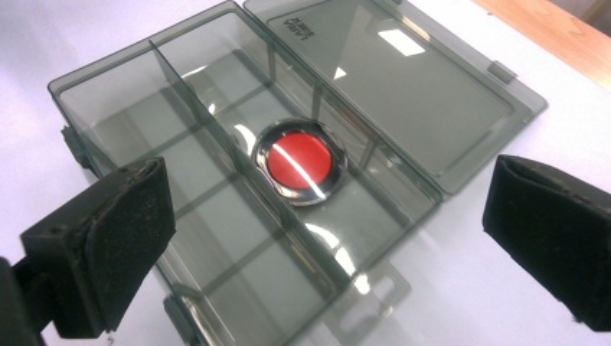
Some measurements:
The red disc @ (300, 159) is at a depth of 7.9in.
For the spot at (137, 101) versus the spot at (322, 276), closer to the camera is the spot at (322, 276).
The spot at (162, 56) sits 7.7in from the camera.
